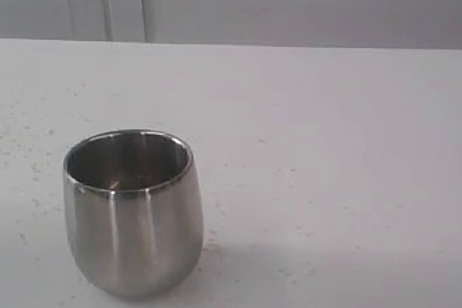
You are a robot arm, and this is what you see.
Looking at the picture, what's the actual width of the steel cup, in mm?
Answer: 73 mm
